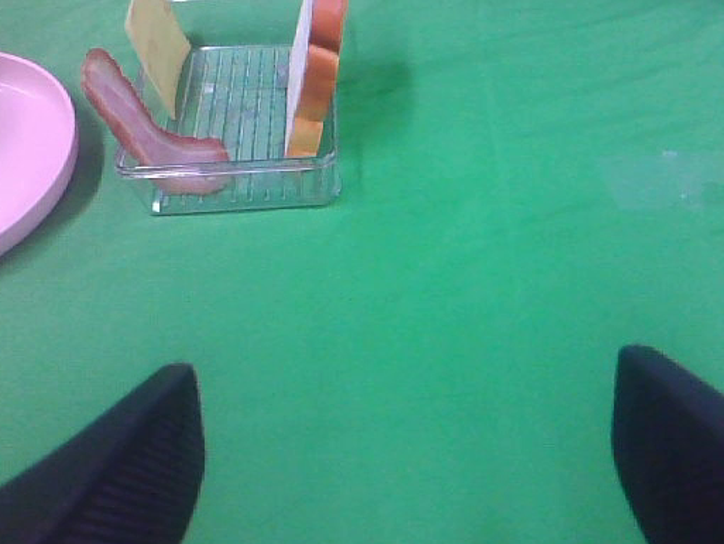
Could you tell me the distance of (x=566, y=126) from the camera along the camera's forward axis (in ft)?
1.61

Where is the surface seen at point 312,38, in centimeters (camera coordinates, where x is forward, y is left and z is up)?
(39.7, 2.8, 13.3)

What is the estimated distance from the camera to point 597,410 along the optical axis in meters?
0.37

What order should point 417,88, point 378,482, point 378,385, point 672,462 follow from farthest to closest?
point 417,88 → point 378,385 → point 378,482 → point 672,462

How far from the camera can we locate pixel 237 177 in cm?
44.8

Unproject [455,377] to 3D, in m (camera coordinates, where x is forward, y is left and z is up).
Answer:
(0.384, -0.050, -0.057)

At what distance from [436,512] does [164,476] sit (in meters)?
0.26

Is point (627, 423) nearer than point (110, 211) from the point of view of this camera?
Yes

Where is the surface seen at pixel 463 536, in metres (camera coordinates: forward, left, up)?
(0.339, -0.048, -0.123)

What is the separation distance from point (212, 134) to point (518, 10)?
27.4 centimetres

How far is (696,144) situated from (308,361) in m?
0.30

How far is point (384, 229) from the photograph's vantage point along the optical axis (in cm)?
44.6

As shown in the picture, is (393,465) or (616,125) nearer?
(393,465)

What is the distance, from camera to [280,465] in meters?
0.36

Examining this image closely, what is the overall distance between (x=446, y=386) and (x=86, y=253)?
0.773 feet

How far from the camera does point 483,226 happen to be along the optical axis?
0.44 m

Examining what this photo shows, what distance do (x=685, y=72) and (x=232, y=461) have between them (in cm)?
42.3

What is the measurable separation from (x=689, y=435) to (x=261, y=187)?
38.4cm

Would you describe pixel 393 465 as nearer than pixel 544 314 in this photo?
Yes

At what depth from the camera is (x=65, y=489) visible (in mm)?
83

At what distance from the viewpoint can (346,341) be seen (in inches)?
15.79

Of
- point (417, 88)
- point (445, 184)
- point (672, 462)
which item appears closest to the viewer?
point (672, 462)

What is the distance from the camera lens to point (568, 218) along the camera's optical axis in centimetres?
44.3
